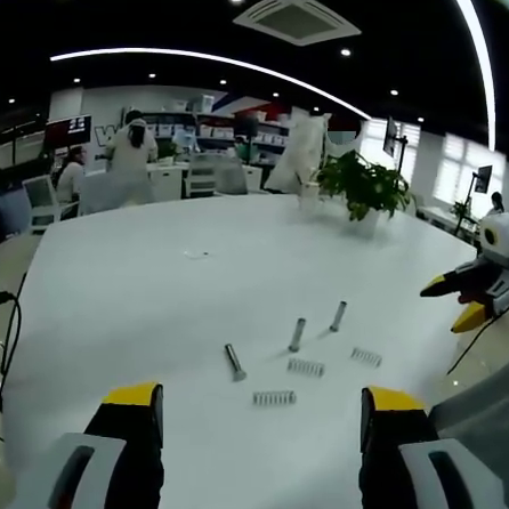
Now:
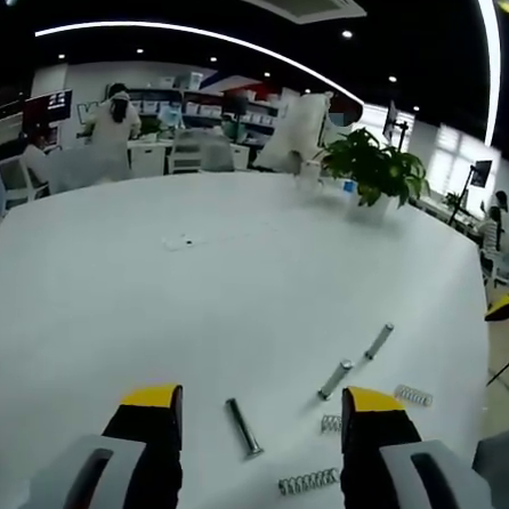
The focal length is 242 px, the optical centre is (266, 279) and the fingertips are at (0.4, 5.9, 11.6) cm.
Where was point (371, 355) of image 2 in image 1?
[335, 328]
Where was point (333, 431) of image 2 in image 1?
[298, 370]
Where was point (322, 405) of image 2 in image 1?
[291, 355]
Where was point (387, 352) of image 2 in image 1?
[352, 327]
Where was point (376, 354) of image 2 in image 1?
[339, 327]
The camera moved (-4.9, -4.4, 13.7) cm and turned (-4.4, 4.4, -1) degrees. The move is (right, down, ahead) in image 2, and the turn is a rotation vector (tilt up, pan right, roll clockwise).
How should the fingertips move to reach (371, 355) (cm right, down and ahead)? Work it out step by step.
Same point in image 1: (335, 328)
Lens distortion: too large to triangulate
Depth by eye ≈ 28.1 cm
Right of the camera ≈ 13.5 cm
Down from the camera ≈ 9.9 cm
Offset = (right, down, depth) - fingertips = (13.5, 9.9, 28.1) - (0.4, 5.9, 11.6) = (13.1, 4.0, 16.5) cm
Between the fingers? no
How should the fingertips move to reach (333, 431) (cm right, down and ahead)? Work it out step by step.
Same point in image 1: (298, 370)
Lens distortion: too large to triangulate
Depth by eye ≈ 19.6 cm
Right of the camera ≈ 6.6 cm
Down from the camera ≈ 15.0 cm
Offset = (right, down, depth) - fingertips = (6.6, 15.0, 19.6) - (0.4, 5.9, 11.6) = (6.2, 9.1, 8.0) cm
Between the fingers? no
